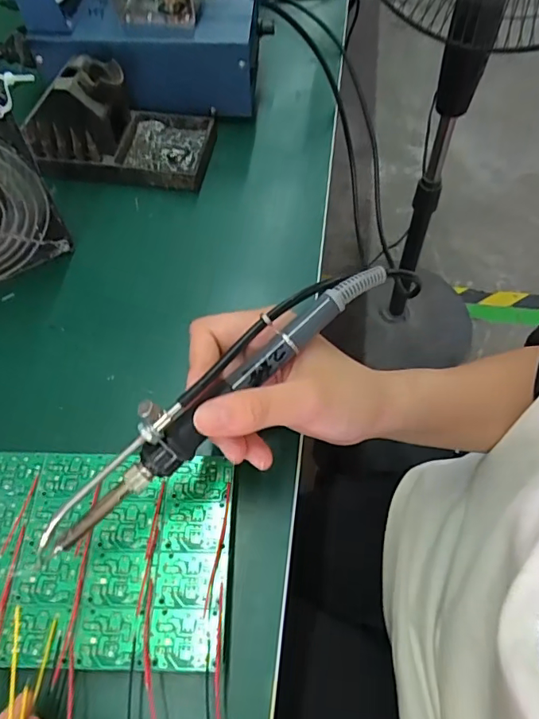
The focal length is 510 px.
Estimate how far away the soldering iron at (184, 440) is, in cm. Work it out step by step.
Edge pixels: (41, 538), (381, 265)
Physical size across the line of sight ≈ 20.1 cm
Size in the image = √((381 - 41)² + (538 - 265)²) = 436 px
Depth = focal length × physical size / size in the image = 510 × 20.1 / 436 = 23.5 cm
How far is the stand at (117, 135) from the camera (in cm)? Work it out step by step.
Edge pixels: (25, 118), (215, 142)
Physical size across the line of sight ≈ 15.4 cm
Size in the image = √((215 - 25)² + (142 - 118)²) = 192 px
Depth = focal length × physical size / size in the image = 510 × 15.4 / 192 = 40.9 cm
